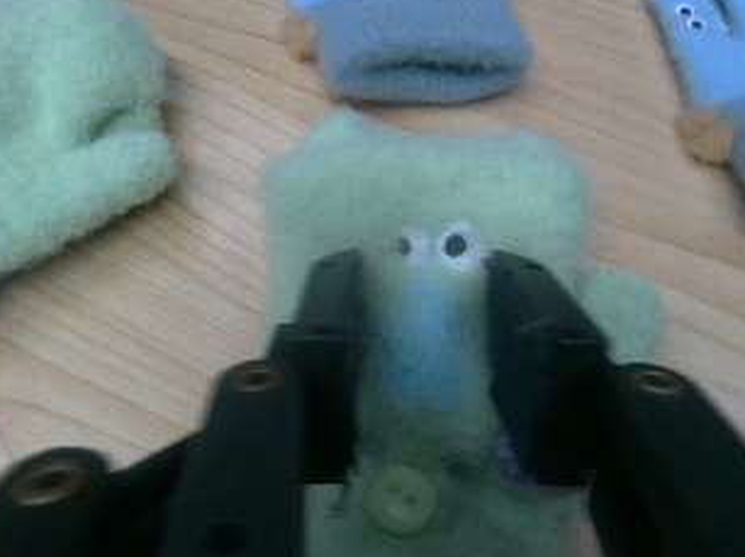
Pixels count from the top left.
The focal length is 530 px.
Which way across the photo must the green mitten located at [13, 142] be dragged so that it reaches the button? Answer right or left.
right

The button is where the green mitten needs to go. Does it have to move closer to the camera or farther from the camera?
closer

vertically in the picture, does the button go down or up to reach the green mitten?
up

